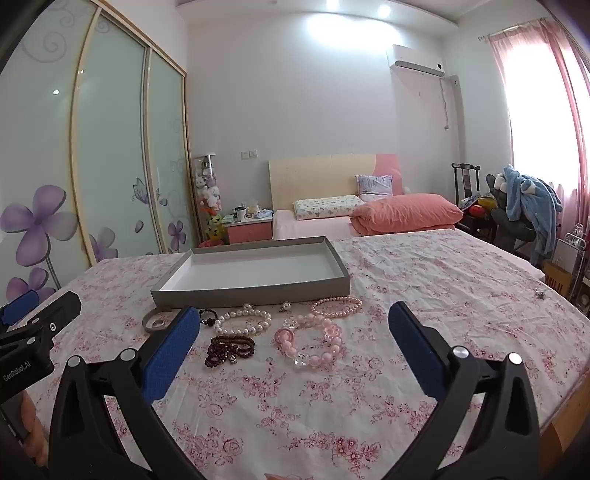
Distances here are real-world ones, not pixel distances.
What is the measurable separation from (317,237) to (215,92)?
8.008 feet

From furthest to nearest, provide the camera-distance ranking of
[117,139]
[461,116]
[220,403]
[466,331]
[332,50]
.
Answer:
[461,116]
[332,50]
[117,139]
[466,331]
[220,403]

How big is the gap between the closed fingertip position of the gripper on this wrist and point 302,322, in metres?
0.175

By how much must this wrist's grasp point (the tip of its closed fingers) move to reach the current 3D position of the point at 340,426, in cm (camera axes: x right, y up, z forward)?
(3.7, -12.0, 1.2)

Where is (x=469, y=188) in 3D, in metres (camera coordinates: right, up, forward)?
(2.077, 0.605, 2.073)

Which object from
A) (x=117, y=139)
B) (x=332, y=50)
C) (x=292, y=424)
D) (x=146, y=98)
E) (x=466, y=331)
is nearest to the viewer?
(x=292, y=424)

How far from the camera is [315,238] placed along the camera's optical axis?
1.721 ft

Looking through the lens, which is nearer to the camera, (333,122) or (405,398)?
(405,398)

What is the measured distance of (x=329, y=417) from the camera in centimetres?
15.1

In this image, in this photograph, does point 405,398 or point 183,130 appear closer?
point 405,398

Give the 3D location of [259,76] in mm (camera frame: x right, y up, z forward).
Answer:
(-394, 1811, 2044)

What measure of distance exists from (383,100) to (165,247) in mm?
2784

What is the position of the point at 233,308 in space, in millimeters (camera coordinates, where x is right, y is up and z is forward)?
(-93, -106, 330)

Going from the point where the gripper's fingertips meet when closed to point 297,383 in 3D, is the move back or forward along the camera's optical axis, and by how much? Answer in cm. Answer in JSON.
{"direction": "forward", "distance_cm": 6.4}

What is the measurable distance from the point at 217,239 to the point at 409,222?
6.079 feet

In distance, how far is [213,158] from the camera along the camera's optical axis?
2.194 metres

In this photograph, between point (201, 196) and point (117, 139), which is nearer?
point (117, 139)

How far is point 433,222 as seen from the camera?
1248 millimetres

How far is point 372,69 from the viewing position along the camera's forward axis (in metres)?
2.064

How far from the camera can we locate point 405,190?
7.977 feet

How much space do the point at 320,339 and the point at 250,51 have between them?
2893mm

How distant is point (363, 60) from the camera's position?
2.021m

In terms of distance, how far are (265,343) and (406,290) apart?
23.4 centimetres

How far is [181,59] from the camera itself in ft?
5.651

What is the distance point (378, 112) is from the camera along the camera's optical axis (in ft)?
7.338

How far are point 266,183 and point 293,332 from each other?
2.285 metres

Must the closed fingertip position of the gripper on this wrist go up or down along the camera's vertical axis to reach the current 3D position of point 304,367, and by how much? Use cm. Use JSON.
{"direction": "down", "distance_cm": 9.9}
